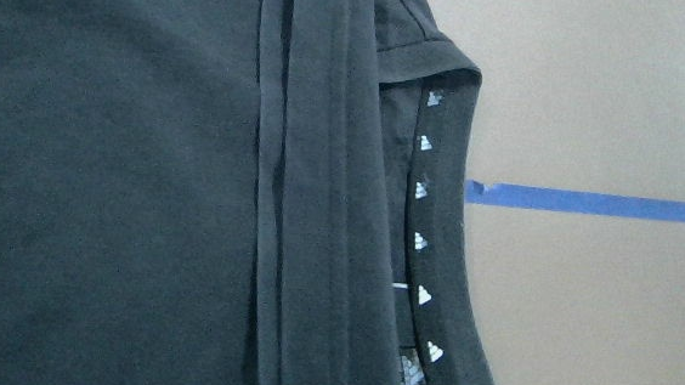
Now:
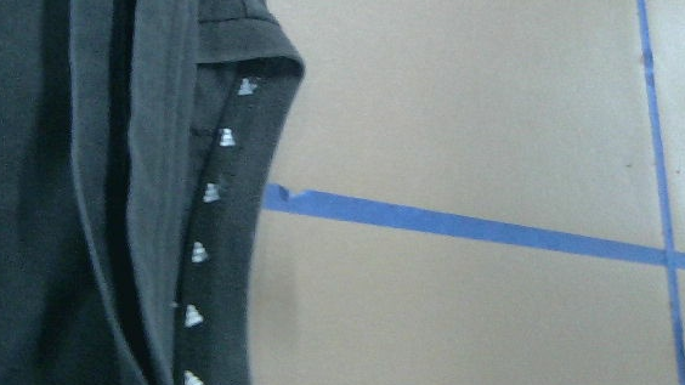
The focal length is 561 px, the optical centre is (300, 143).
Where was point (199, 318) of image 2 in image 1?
[429, 296]
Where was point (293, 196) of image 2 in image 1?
[487, 189]
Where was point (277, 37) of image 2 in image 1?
[454, 52]
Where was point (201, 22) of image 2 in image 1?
[388, 49]
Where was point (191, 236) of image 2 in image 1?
[410, 227]
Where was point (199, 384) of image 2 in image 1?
[440, 352]
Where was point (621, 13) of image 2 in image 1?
out of view
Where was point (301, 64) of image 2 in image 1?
[478, 73]
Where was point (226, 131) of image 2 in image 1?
[423, 138]
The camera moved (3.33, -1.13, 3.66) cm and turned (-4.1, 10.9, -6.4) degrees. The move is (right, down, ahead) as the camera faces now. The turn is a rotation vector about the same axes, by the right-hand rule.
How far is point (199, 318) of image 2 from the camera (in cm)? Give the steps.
Match in image 1: (429, 296)
Lens distortion: small
Without the rotation = (429, 296) rotated by (4.1, -10.9, 6.4) degrees = (304, 258)
Shift in x = 304 - 199 = 105 px
Pixels from centre = 304 - 300 = 4 px
Depth = (focal length * move right - pixels from centre * move ahead) / shift = (561 * 3.33 - 4 * 3.66) / 105 = (1868.13 - 14.64) / 105 = 1853.49 / 105 = 17.7 cm
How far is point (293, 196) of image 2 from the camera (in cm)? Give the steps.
Match in image 1: (487, 189)
Lens distortion: small
Without the rotation = (487, 189) rotated by (4.1, -10.9, 6.4) degrees = (370, 161)
Shift in x = 370 - 293 = 77 px
Pixels from centre = 370 - 300 = 70 px
Depth = (focal length * move right - pixels from centre * move ahead) / shift = (561 * 3.33 - 70 * 3.66) / 77 = (1868.13 - 256.2) / 77 = 1611.93 / 77 = 20.9 cm
